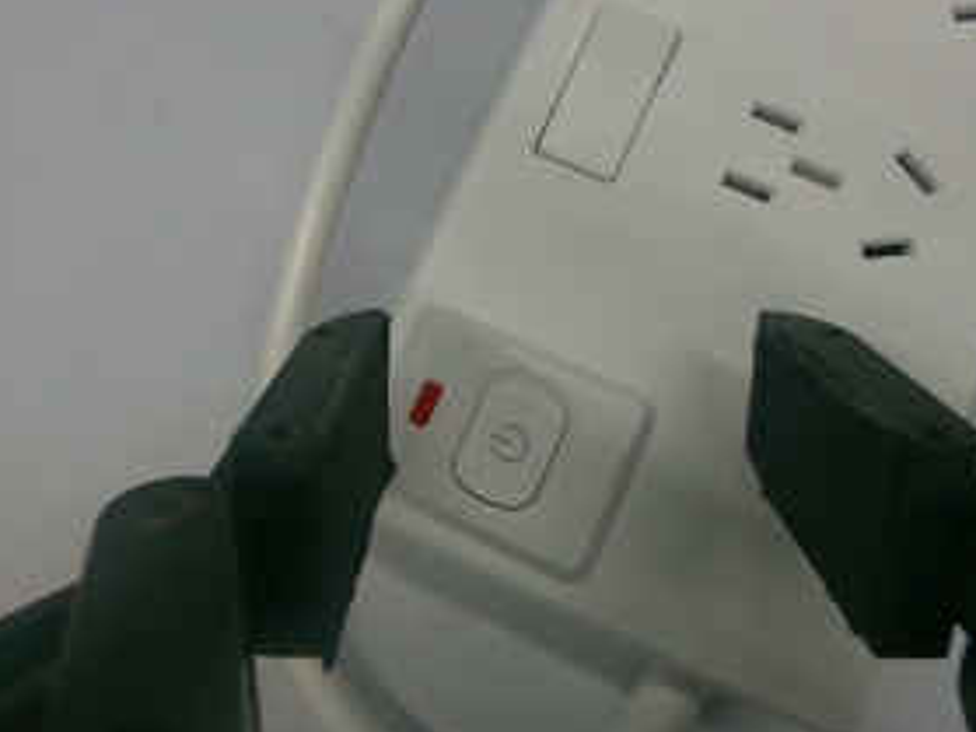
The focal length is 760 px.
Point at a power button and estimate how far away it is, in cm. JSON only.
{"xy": [515, 429], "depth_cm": 11.1}
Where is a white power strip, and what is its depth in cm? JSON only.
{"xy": [774, 138], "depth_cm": 11.9}
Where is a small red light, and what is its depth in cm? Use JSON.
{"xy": [428, 397], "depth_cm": 11.2}
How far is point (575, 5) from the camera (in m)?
0.125
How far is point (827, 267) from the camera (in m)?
0.116
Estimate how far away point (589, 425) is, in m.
0.111
